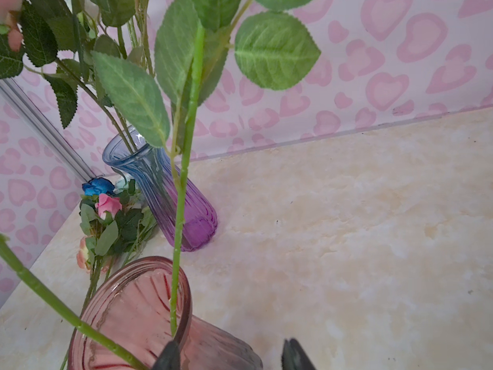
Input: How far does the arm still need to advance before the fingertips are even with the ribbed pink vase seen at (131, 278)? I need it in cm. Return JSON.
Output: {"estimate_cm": 11.7}
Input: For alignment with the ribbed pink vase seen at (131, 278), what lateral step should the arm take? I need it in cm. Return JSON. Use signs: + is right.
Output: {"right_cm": -8.2}
